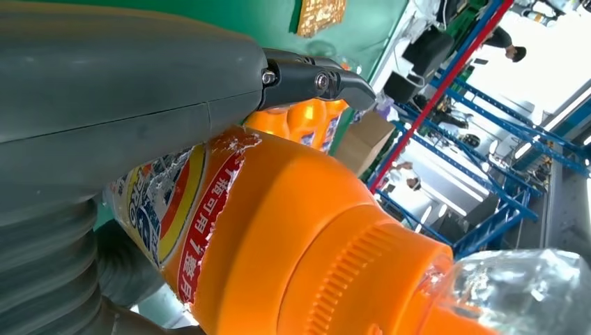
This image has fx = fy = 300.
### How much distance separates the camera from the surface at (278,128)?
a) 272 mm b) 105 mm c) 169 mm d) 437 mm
d) 437 mm

